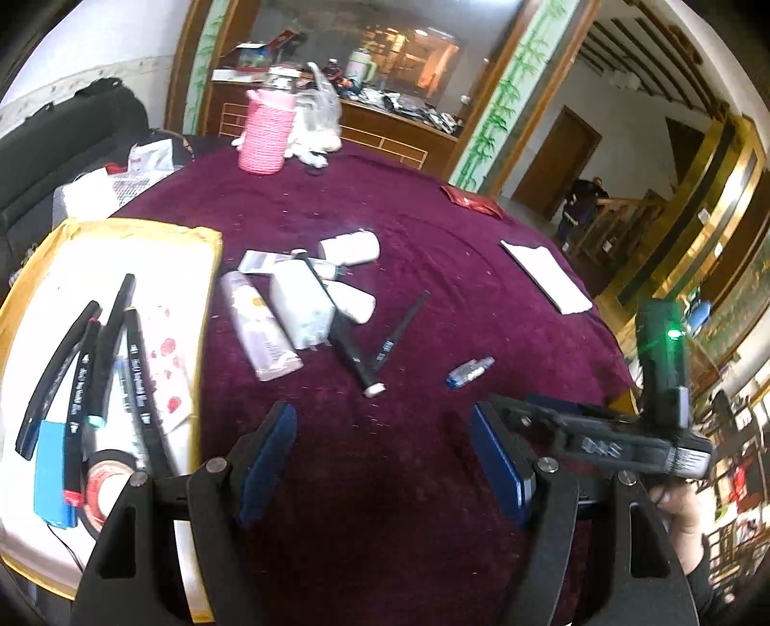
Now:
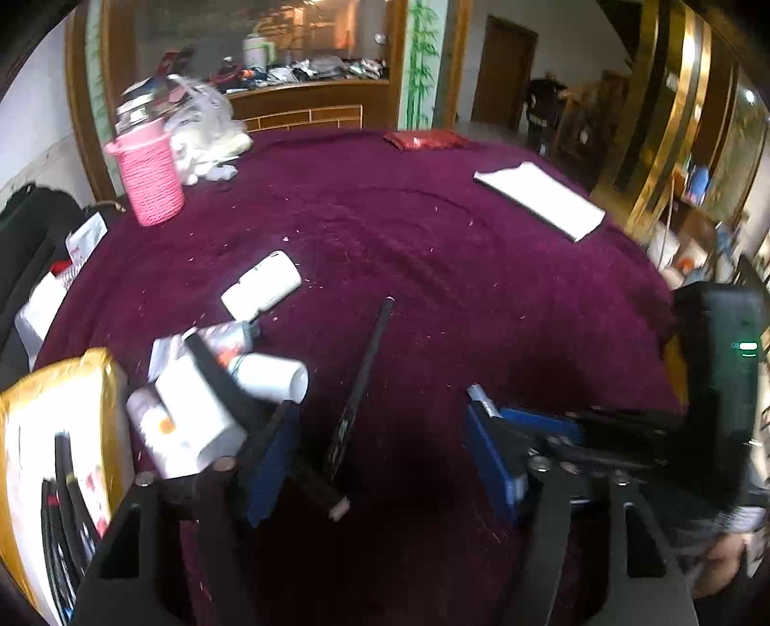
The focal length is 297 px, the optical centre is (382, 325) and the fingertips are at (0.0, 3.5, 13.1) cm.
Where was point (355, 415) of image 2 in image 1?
[393, 346]
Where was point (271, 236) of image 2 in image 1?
[350, 223]
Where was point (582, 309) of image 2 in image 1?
[552, 357]
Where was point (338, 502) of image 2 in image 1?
[376, 383]
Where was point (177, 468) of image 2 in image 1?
[255, 330]
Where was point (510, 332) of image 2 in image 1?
[497, 348]
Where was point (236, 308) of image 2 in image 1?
[330, 254]
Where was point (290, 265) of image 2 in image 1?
[374, 244]
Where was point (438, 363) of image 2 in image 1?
[447, 343]
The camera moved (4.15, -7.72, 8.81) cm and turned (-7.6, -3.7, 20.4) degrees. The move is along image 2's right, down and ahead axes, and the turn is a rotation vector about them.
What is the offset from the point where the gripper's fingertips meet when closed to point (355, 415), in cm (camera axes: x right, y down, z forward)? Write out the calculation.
In image 1: (393, 346)
Lens distortion: small
Corrected for the turn = (393, 346) rotated by (7.6, 3.7, -20.4) degrees = (412, 299)
Disparity in y = 299 - 415 = -116 px
Pixels from centre = 299 - 325 = -26 px
Depth = (focal length * move down - pixels from centre * move ahead) / disparity = (297 * (-7.72) - (-26) * 8.81) / (-116) = (-2292.84 - (-229.06)) / (-116) = -2063.78 / (-116) = 17.8 cm
Right of the camera: about -1.7 cm
Down from the camera: about 5.6 cm
Offset = (right, down, depth) - fingertips = (-1.7, 5.6, 17.8) - (0.0, 3.5, 13.1) = (-1.7, 2.1, 4.7) cm
Between the fingers? no
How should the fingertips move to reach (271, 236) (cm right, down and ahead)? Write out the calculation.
In image 1: (350, 223)
Lens distortion: too large to triangulate
Depth by eye: about 28.8 cm
Right of the camera: about -11.7 cm
Down from the camera: about -9.3 cm
Offset = (right, down, depth) - fingertips = (-11.7, -9.3, 28.8) - (0.0, 3.5, 13.1) = (-11.7, -12.8, 15.7) cm
Between the fingers? no
